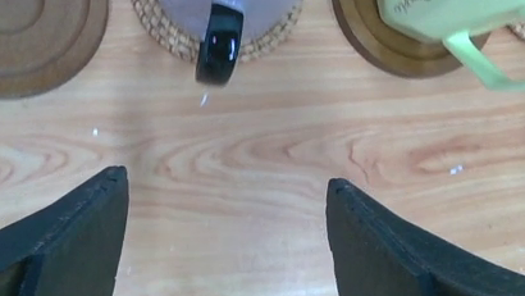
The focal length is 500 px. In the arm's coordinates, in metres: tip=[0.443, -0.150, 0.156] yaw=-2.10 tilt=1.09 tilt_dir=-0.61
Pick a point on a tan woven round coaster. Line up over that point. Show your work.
Tan woven round coaster: at (164, 31)
Going straight down, the gripper lands at: (188, 204)
Gap right in the picture ≈ -0.019 m
Gap up in the picture ≈ 0.099 m
Picture right, in the arm's axes = (cos(yaw), sin(yaw)) = (cos(-2.10), sin(-2.10)) = (-0.505, -0.863)
Picture up, in the arm's axes = (-sin(yaw), cos(yaw)) = (0.863, -0.505)
Move = gap right × picture right + gap up × picture up = -0.019 × (-0.505, -0.863) + 0.099 × (0.863, -0.505) = (0.095, -0.034) m
New position = tip + move = (0.443, -0.150) + (0.095, -0.034) = (0.538, -0.184) m
Distance to move = √(0.095² + (-0.034)²) = 0.101 m
Lined up to begin with (within 0.02 m)? 0.101 ≥ 0.02, so no
